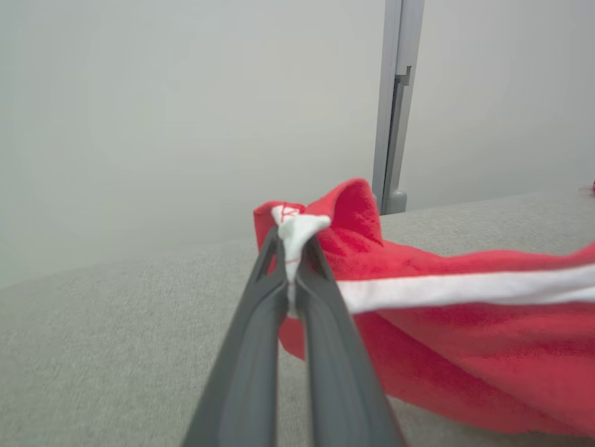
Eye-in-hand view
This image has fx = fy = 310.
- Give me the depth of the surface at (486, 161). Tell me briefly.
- Around 69.1 cm.
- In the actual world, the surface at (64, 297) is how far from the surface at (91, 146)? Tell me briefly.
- Straight line: 33.0 cm.
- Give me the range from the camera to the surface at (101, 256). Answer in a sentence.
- It's roughly 66.2 cm from the lens.
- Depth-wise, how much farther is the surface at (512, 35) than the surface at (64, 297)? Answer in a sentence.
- Depth difference is 22.2 cm.
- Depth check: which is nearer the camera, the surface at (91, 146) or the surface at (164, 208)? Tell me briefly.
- Going with the surface at (91, 146).
